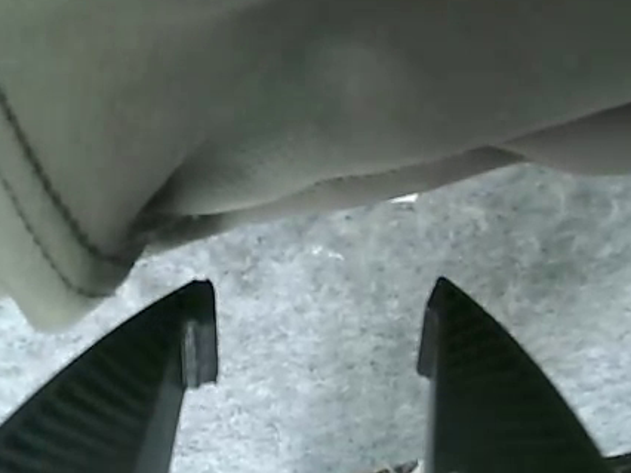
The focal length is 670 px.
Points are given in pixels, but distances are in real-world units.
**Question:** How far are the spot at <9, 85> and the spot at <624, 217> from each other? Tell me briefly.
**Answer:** 129 millimeters

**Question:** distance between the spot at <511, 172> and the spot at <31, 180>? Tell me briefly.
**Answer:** roughly 91 millimeters

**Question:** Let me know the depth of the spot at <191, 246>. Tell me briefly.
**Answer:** Somewhere near 136 millimeters.

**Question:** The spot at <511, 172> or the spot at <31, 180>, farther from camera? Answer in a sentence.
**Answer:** The spot at <511, 172> is further.

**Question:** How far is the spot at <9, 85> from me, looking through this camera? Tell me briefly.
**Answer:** Estimated at 90 millimeters.

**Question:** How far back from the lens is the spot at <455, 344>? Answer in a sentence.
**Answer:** It's about 110 millimeters away.

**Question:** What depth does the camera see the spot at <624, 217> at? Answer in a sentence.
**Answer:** The spot at <624, 217> sits about 155 millimeters away.

